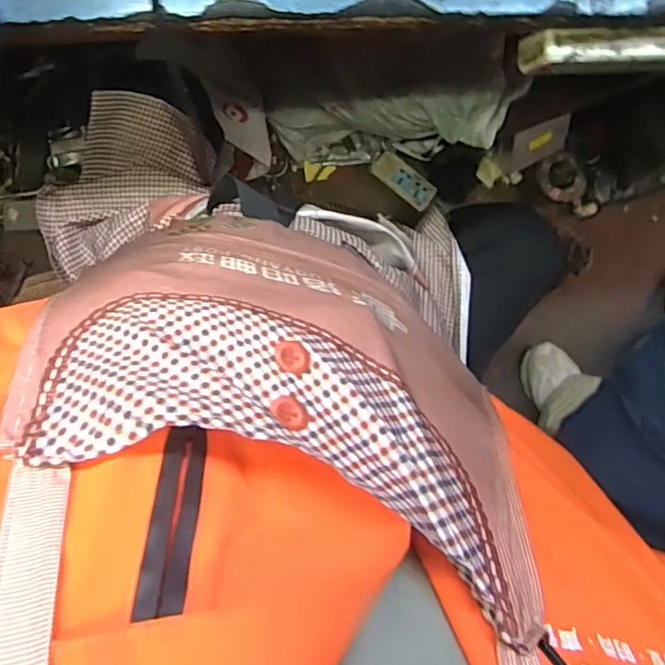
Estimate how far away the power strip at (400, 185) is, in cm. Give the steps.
Edge pixels: (376, 158), (431, 203)
Physical size ≈ 14.6 cm
Size in pixels = sqrt((431 - 376)^2 + (203 - 158)^2) = 71 px
Focal length ≈ 580 px
Depth = focal length * physical size / size in pixels = 580 * 14.6 / 71 = 119.3 cm
